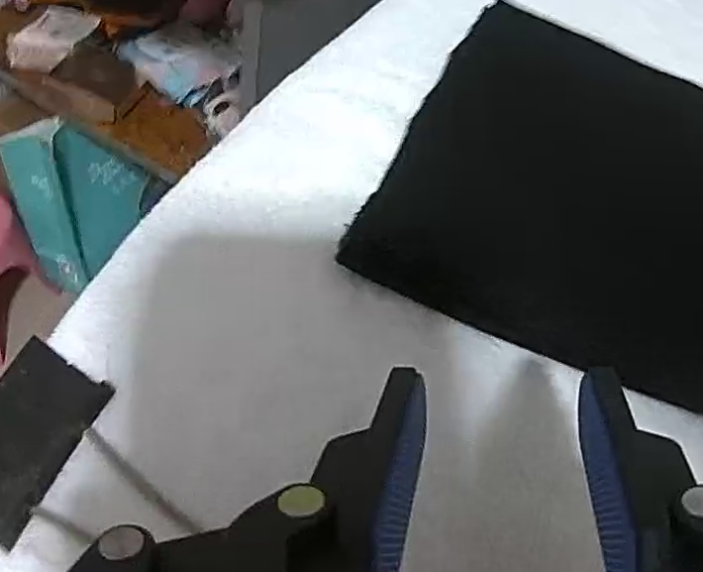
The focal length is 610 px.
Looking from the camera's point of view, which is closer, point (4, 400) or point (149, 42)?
point (4, 400)

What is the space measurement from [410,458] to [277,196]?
0.330 feet

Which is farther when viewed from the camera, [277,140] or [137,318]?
[277,140]

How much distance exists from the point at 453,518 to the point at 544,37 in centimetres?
20.9

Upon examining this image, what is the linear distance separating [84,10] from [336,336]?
0.689 meters

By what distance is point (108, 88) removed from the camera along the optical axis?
59.1 centimetres

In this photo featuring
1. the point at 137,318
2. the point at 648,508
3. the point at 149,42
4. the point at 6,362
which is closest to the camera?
the point at 648,508

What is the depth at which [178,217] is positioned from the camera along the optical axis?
17.2 cm

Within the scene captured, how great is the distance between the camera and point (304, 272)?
0.166 meters

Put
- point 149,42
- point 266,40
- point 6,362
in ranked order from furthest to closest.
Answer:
1. point 6,362
2. point 149,42
3. point 266,40

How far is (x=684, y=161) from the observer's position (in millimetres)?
205

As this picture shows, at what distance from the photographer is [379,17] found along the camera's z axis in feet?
0.813

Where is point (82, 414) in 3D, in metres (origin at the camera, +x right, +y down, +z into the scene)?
(-0.066, 0.031, 0.135)

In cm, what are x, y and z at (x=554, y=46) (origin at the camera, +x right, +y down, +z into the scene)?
(8.7, -10.6, 24.1)

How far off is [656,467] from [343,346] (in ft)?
0.285

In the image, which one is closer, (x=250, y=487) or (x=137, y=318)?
(x=250, y=487)

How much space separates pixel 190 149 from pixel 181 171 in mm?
28

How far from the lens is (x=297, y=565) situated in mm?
74

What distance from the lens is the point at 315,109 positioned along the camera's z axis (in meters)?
0.204

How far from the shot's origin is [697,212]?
0.190 meters

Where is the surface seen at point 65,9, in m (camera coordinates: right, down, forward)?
(-0.377, -0.323, 0.648)

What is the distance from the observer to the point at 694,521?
2.63 inches

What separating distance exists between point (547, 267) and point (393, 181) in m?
0.053
